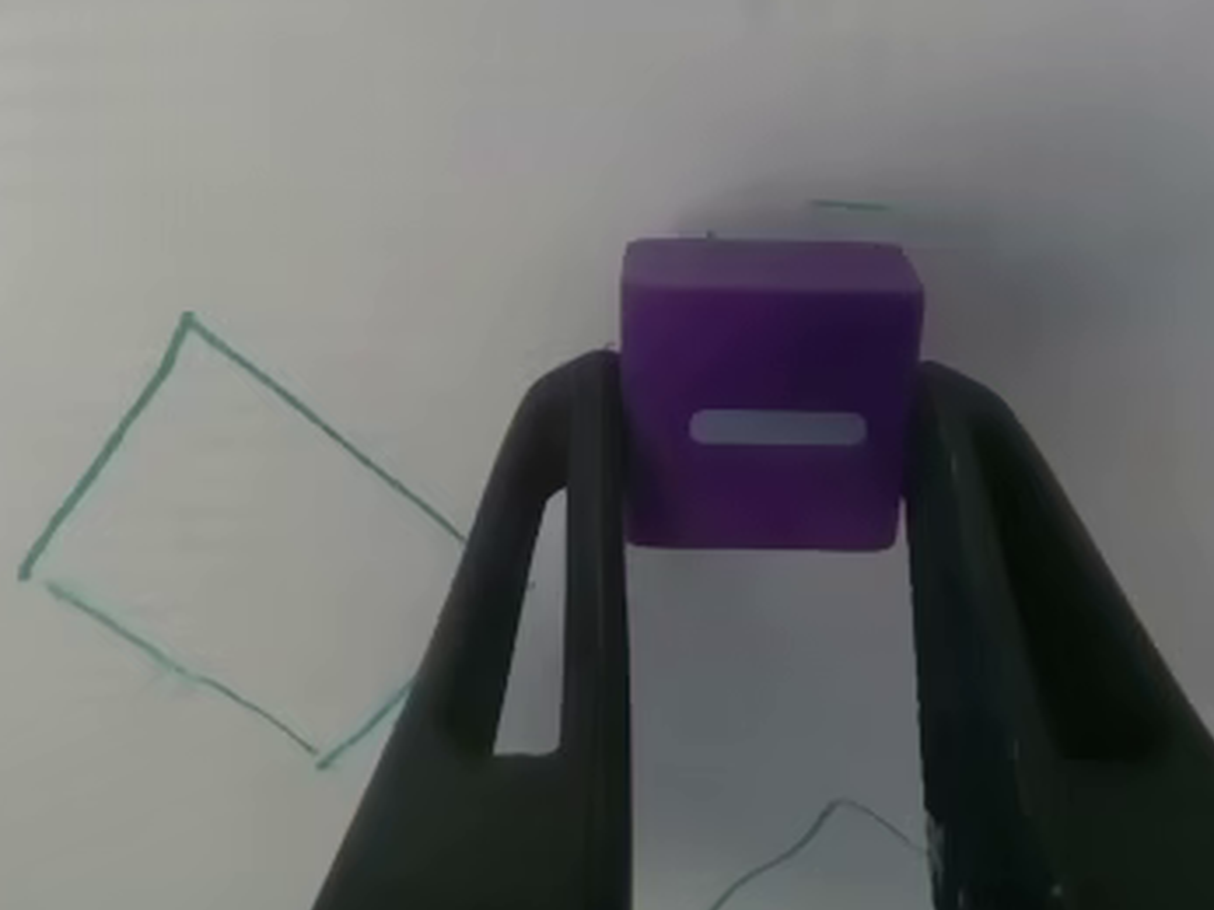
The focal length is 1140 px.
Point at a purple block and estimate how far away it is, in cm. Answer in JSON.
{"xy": [767, 320], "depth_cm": 11.0}
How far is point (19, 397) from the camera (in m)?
0.13
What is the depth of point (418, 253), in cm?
12.6
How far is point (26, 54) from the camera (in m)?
0.12
